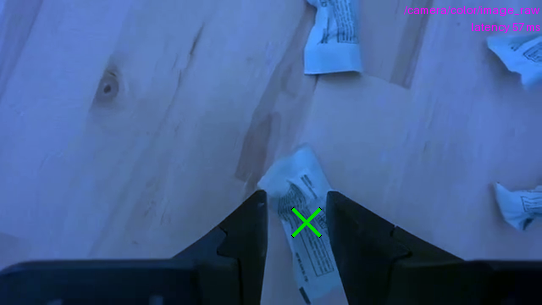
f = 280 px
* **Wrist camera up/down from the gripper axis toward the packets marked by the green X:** down
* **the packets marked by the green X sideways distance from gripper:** right 4 mm
